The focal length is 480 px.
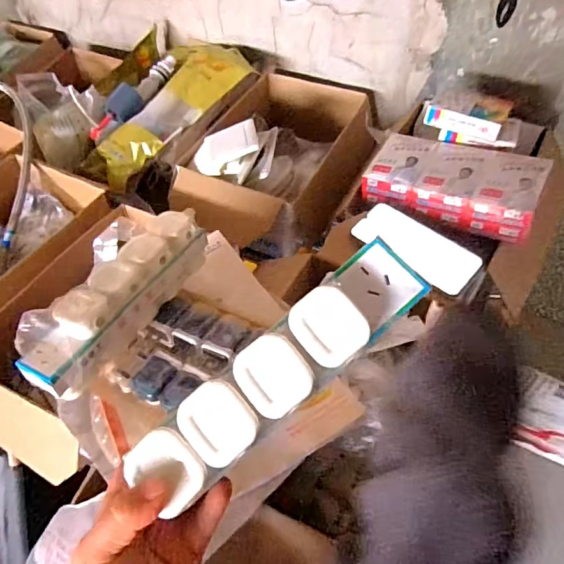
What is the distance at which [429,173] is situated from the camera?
2.184 feet

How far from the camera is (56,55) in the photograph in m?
1.126

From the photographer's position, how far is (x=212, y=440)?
0.277 m

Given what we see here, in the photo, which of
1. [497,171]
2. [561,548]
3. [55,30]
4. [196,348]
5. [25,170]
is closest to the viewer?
[196,348]

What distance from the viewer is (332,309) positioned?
0.960 feet

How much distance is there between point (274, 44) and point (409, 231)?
52.3cm

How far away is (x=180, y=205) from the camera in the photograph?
74.9 cm

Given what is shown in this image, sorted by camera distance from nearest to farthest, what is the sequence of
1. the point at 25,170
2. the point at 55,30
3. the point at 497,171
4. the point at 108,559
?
the point at 108,559 → the point at 497,171 → the point at 25,170 → the point at 55,30

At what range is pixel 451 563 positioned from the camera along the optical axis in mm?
177

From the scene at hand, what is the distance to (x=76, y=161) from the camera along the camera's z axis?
0.903m

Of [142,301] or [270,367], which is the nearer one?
[270,367]

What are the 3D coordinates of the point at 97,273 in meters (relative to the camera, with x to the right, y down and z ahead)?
(-0.178, -0.008, 0.450)

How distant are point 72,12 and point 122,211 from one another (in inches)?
28.03

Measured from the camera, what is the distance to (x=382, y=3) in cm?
78.3

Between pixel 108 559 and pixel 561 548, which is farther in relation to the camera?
pixel 561 548

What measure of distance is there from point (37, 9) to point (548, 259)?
1.968 meters

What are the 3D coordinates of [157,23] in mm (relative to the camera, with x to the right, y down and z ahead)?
(-270, -556, 1020)

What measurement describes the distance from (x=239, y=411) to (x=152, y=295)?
0.225m

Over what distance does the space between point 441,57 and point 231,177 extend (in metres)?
0.396

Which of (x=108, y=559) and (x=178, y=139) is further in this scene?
(x=178, y=139)

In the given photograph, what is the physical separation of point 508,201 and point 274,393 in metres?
0.454

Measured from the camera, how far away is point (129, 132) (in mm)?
815

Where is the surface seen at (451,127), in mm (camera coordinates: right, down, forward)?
(235, -216, 686)
